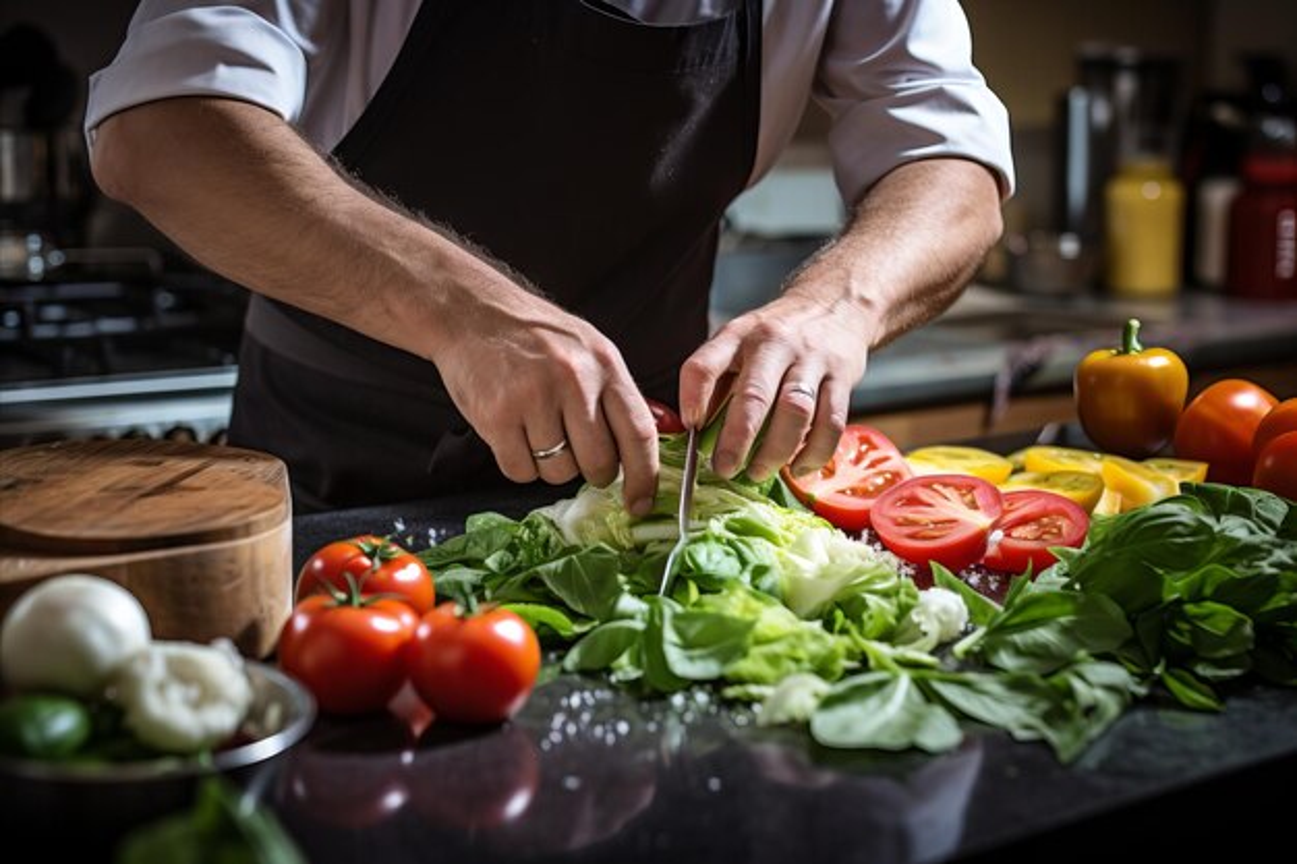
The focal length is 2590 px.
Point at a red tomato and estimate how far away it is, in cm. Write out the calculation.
Pixel: (369, 570)
Opposite edges: (303, 564), (431, 579)
Size in pixels = √((431 - 303)² + (579 - 564)²) = 129 px
True size ≈ 6.6 cm
Distance from the camera = focal length · true size / size in pixels = 2590 · 6.6 / 129 = 132.5 cm
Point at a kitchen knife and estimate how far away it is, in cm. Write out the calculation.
Pixel: (682, 510)
Opposite edges: (664, 595), (697, 427)
Size in pixels = √((697 - 664)² + (595 - 427)²) = 171 px
True size ≈ 9.3 cm
Distance from the camera = focal length · true size / size in pixels = 2590 · 9.3 / 171 = 140.9 cm
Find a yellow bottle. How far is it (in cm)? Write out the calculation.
Pixel: (1144, 228)
Opposite edges: (1142, 297), (1144, 158)
Size in pixels = √((1144 - 1142)² + (297 - 158)²) = 139 px
True size ≈ 16.0 cm
Distance from the camera = focal length · true size / size in pixels = 2590 · 16.0 / 139 = 298.1 cm
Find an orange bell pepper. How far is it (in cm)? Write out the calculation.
Pixel: (1130, 396)
Opposite edges: (1126, 454), (1136, 320)
Size in pixels = √((1136 - 1126)² + (454 - 320)²) = 134 px
True size ≈ 8.9 cm
Distance from the camera = focal length · true size / size in pixels = 2590 · 8.9 / 134 = 172.0 cm
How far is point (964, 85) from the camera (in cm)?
174.1
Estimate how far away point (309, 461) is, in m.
1.753
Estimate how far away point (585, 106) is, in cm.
169.2
